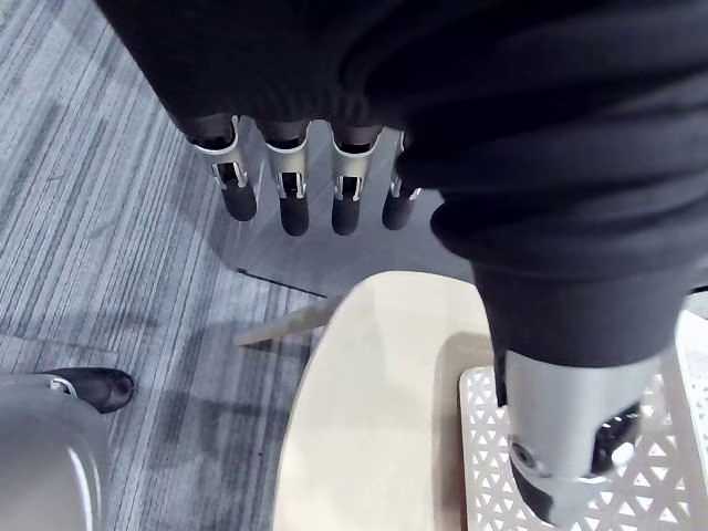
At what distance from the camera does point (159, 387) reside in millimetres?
522

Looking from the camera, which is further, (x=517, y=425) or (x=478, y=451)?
(x=478, y=451)

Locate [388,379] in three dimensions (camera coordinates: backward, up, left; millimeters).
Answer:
(-234, -73, -19)

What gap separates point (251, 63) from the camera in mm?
64

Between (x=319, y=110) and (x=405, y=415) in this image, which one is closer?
(x=319, y=110)

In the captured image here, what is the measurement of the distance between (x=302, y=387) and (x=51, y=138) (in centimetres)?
64.1

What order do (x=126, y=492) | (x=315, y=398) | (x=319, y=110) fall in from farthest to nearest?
(x=126, y=492) → (x=315, y=398) → (x=319, y=110)

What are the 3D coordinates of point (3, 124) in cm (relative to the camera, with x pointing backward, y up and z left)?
(-51.4, 23.6, 56.2)

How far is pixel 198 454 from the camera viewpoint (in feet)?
1.722

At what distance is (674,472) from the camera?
0.154 meters

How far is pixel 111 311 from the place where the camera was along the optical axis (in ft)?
1.698

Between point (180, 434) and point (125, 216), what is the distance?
1.198ft

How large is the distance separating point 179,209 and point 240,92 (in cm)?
61.3

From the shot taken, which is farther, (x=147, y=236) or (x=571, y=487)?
(x=147, y=236)

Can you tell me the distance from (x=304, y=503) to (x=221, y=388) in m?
0.423

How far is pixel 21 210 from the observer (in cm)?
49.8

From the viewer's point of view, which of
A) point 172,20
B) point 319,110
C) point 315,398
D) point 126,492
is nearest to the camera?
point 172,20

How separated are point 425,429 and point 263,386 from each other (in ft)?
1.393

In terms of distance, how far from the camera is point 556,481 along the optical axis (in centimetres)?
7.0

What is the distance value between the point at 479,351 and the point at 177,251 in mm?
529

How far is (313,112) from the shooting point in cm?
7.7

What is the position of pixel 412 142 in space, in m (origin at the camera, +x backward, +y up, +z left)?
(-0.063, 0.025, -0.009)

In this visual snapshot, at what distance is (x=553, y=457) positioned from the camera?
68 millimetres
